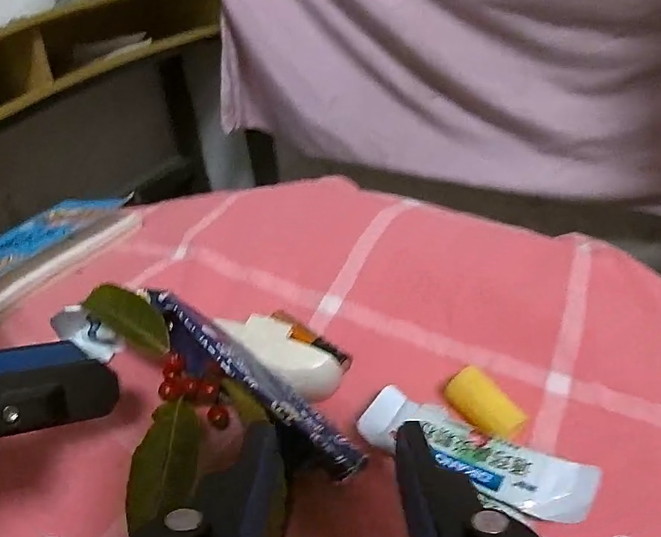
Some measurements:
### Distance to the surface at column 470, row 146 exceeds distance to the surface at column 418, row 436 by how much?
Depth-wise, the surface at column 470, row 146 exceeds the surface at column 418, row 436 by 0.752 m.

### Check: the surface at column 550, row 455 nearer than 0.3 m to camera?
yep

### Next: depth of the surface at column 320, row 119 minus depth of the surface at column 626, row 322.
The front-to-back separation from the surface at column 626, row 322 back to the surface at column 320, row 119 is 0.774 m.

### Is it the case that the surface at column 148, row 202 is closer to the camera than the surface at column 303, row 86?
nope

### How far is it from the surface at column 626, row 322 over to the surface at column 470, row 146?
The surface at column 626, row 322 and the surface at column 470, row 146 sit about 0.748 m from each other.

